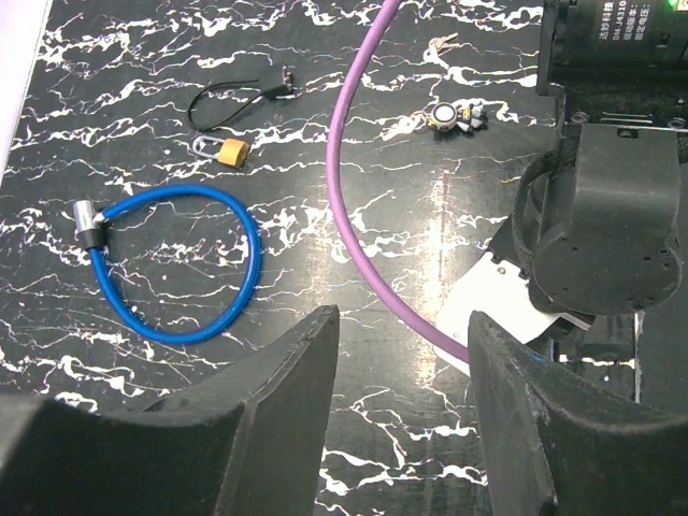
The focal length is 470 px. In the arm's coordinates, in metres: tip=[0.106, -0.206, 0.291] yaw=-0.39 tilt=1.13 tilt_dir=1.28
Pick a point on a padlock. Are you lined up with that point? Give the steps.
Padlock: at (230, 156)
Spot straight below the gripper: (470, 357)
Offset right in the image ≈ -0.258 m
Offset up in the image ≈ 0.220 m
Image right, in the arm's axes = (cos(yaw), sin(yaw)) = (cos(-0.39), sin(-0.39)) = (0.925, -0.380)
Image up, in the arm's axes = (-sin(yaw), cos(yaw)) = (0.380, 0.925)
Move = offset right * image right + offset up * image up = -0.258 * (0.925, -0.380) + 0.220 * (0.380, 0.925) = (-0.155, 0.302) m
New position = tip + move = (0.106, -0.206) + (-0.155, 0.302) = (-0.049, 0.096) m
Distance to move = sqrt((-0.155)^2 + 0.302^2) = 0.339 m
Lined up (within 0.02 m)? 0.339 >= 0.02, so no
